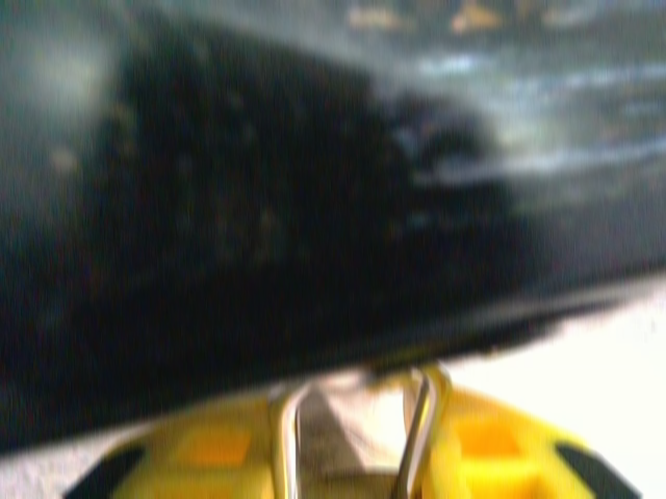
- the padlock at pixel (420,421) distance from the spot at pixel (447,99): 3.6 inches
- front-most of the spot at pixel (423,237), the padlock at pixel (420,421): the padlock at pixel (420,421)
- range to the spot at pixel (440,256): 4.5 inches
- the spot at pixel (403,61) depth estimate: 4.7 inches
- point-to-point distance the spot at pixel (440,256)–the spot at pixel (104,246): 3.4 inches
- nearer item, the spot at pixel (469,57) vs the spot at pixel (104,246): the spot at pixel (104,246)
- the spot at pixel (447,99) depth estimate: 4.8 inches
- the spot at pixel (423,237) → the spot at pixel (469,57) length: 2.3 inches
